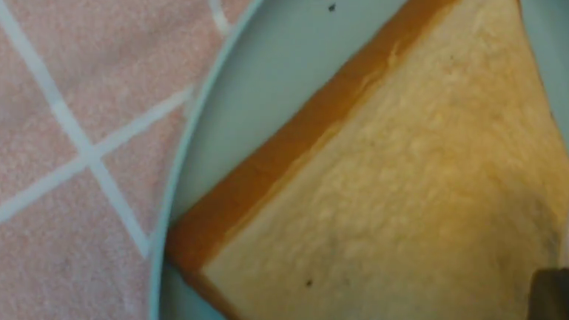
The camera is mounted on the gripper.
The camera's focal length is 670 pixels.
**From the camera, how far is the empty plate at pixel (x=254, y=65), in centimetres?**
16.1 centimetres

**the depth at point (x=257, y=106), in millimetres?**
164 millimetres

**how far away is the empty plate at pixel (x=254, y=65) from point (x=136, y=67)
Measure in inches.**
1.1 inches

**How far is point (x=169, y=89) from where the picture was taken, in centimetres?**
15.6 centimetres

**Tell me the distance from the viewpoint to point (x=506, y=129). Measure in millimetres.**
189 millimetres

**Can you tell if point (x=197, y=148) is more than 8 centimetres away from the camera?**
Yes

